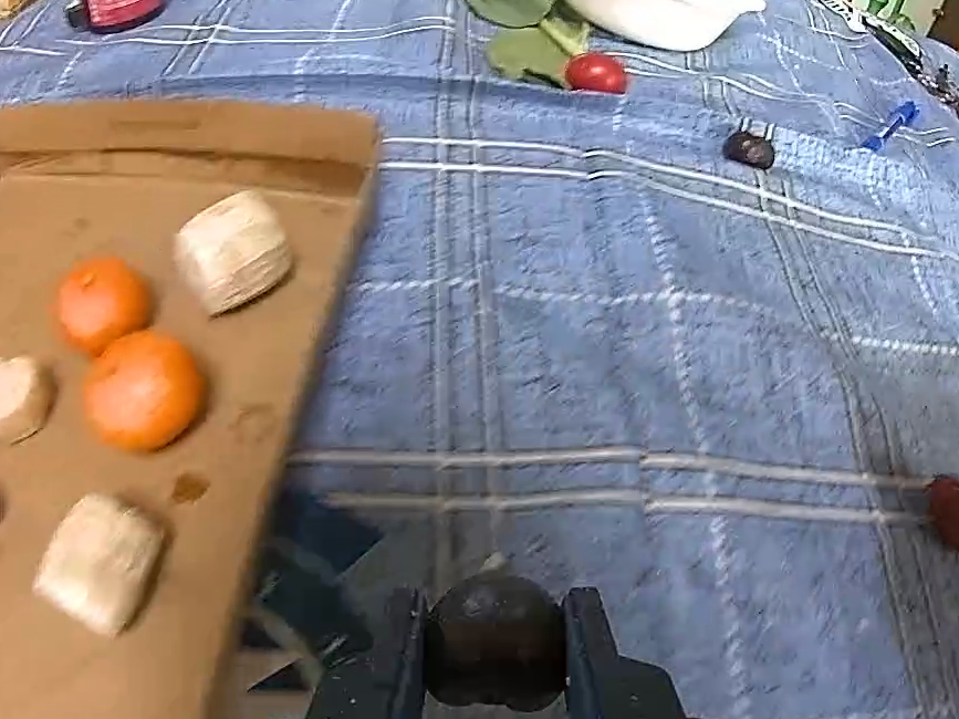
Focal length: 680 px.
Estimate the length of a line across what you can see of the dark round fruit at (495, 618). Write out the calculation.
Physical size ≈ 2.4 cm
Edges: (495, 572), (495, 704)
Size in pixels = 704 - 572 = 132 px
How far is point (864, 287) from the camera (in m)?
0.280
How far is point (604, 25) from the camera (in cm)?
36.3
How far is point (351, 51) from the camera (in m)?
0.325
